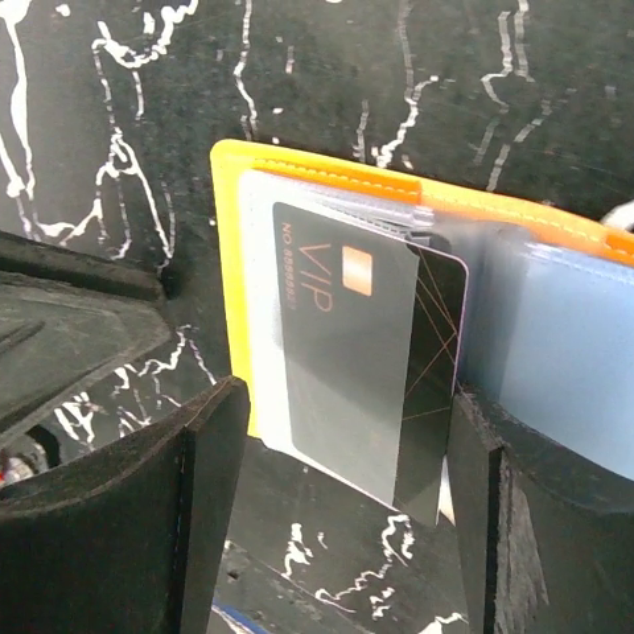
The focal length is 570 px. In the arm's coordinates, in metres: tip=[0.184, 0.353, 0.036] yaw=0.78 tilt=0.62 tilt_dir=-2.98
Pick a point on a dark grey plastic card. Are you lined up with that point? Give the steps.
Dark grey plastic card: at (365, 357)
Spot straight below the gripper: (354, 378)
Gap right in the picture ≈ 0.003 m
Gap up in the picture ≈ 0.008 m
Picture right, in the arm's axes = (cos(yaw), sin(yaw)) = (cos(0.78), sin(0.78)) = (0.711, 0.703)
Picture up, in the arm's axes = (-sin(yaw), cos(yaw)) = (-0.703, 0.711)
Move = gap right × picture right + gap up × picture up = 0.003 × (0.711, 0.703) + 0.008 × (-0.703, 0.711) = (-0.003, 0.008) m
New position = tip + move = (0.184, 0.353) + (-0.003, 0.008) = (0.181, 0.361) m
Distance to move = √((-0.003)² + 0.008²) = 0.009 m
Lined up (within 0.02 m)? 0.009 < 0.02, so yes
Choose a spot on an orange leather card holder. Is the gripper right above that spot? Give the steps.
Orange leather card holder: at (237, 239)
Spot straight below the gripper: (354, 378)
Gap right in the picture ≈ -0.041 m
Gap up in the picture ≈ 0.029 m
Picture right, in the arm's axes = (cos(yaw), sin(yaw)) = (cos(0.78), sin(0.78)) = (0.711, 0.703)
Picture up, in the arm's axes = (-sin(yaw), cos(yaw)) = (-0.703, 0.711)
Move = gap right × picture right + gap up × picture up = -0.041 × (0.711, 0.703) + 0.029 × (-0.703, 0.711) = (-0.050, -0.008) m
New position = tip + move = (0.184, 0.353) + (-0.050, -0.008) = (0.134, 0.345) m
Distance to move = √((-0.050)² + (-0.008)²) = 0.051 m
Lined up (within 0.02 m)? 0.051 ≥ 0.02, so no
